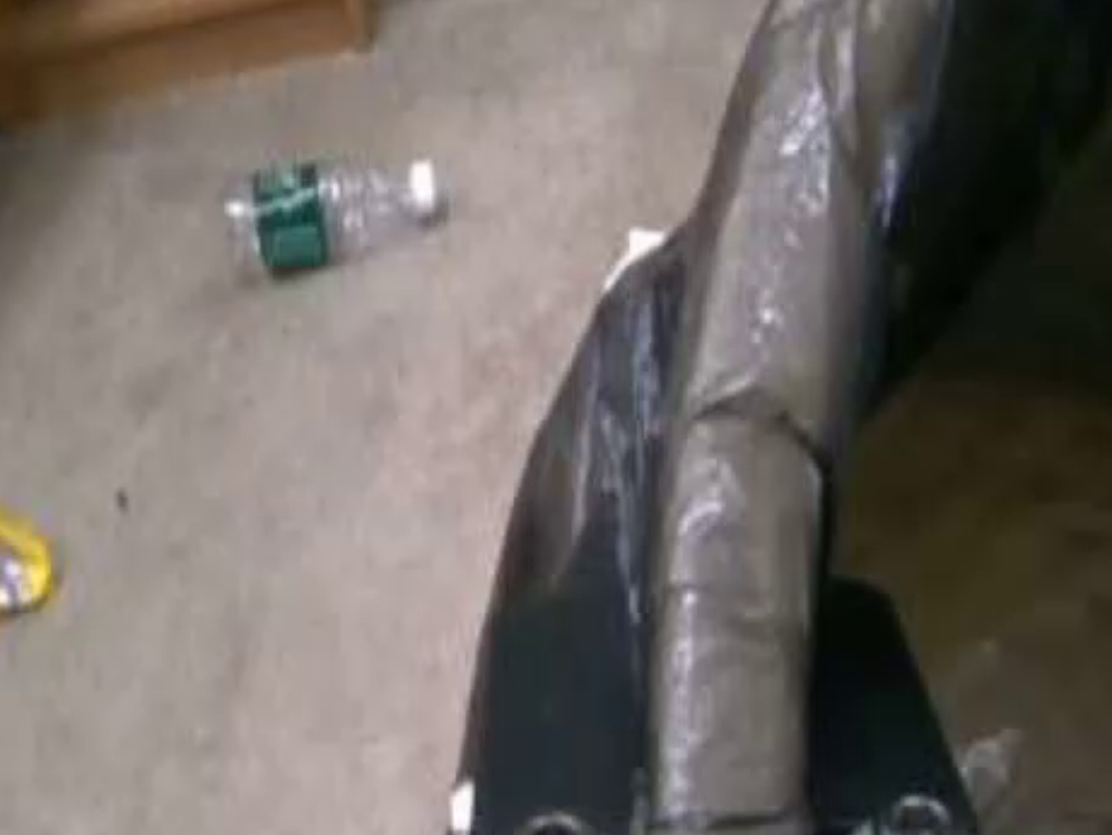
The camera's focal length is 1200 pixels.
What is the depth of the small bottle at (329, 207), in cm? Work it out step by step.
Real span ≈ 16.4 cm
Edge pixels: (236, 231), (437, 181)
Span in pixels = √((437 - 236)² + (231 - 181)²) = 207 px
Distance from the camera = focal length × real span / span in pixels = 1200 × 16.4 / 207 = 95.1 cm
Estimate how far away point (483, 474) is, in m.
0.818
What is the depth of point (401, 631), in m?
0.747
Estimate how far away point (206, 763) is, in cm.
70.5
